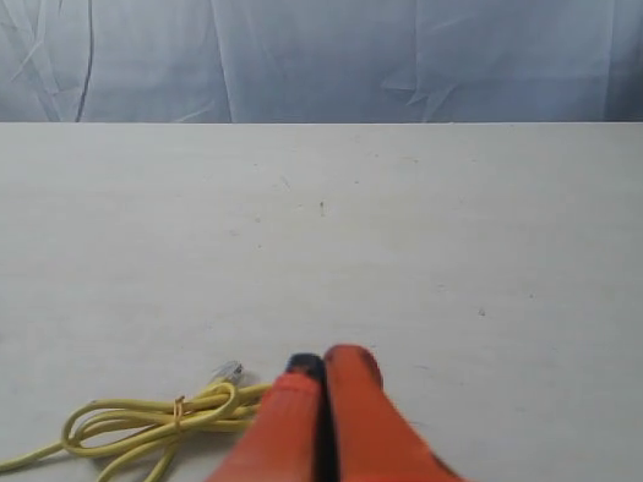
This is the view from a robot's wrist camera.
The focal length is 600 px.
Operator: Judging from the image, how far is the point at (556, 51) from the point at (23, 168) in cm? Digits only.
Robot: 59.2
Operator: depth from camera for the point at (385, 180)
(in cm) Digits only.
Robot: 55.7
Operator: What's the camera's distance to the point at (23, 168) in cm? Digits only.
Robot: 61.8
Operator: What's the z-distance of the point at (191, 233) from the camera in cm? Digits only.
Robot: 50.1
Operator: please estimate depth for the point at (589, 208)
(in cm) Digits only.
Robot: 49.6
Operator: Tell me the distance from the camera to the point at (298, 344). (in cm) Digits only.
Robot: 38.4
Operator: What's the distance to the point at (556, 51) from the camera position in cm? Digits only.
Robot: 69.2
